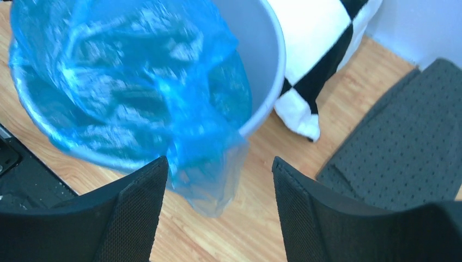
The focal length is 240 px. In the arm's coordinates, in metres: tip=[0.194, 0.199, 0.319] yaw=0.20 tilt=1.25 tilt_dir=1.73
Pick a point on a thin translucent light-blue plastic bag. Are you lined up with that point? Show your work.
Thin translucent light-blue plastic bag: at (164, 43)
Spot straight below the gripper: (209, 201)
Error right in the image ~ -0.051 m
Error up in the image ~ 0.114 m
Image right, in the arm's axes = (cos(yaw), sin(yaw)) = (cos(0.20), sin(0.20)) = (0.980, 0.199)
Image up, in the arm's axes = (-sin(yaw), cos(yaw)) = (-0.199, 0.980)
Move = error right * image right + error up * image up = -0.051 * (0.980, 0.199) + 0.114 * (-0.199, 0.980) = (-0.073, 0.102) m
New position = tip + move = (0.194, 0.199) + (-0.073, 0.102) = (0.121, 0.301) m
Length of the move = sqrt((-0.073)**2 + 0.102**2) = 0.125 m
Lined up (within 0.02 m)? 0.125 >= 0.02, so no
